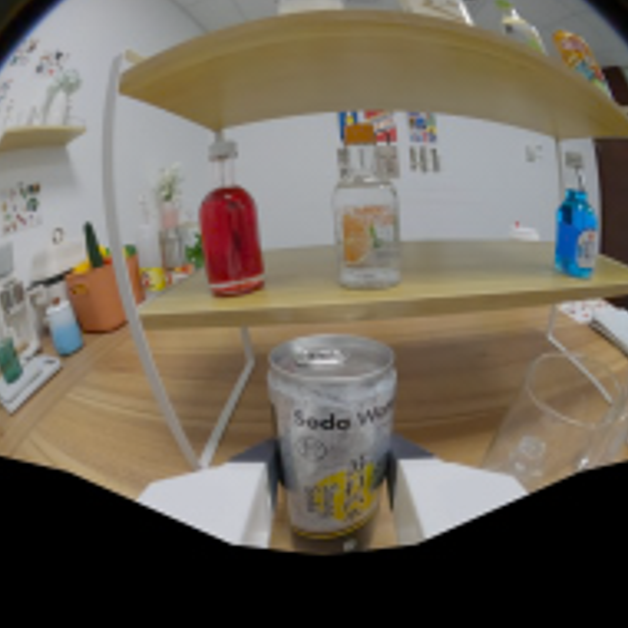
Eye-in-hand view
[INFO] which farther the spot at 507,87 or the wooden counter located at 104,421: The wooden counter located at 104,421
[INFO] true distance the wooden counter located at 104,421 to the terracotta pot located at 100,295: 35 centimetres
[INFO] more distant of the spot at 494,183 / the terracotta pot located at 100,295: The spot at 494,183
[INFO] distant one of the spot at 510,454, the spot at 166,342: The spot at 166,342
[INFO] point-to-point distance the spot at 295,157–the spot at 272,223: 49 centimetres
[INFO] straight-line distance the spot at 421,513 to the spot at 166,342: 52 centimetres
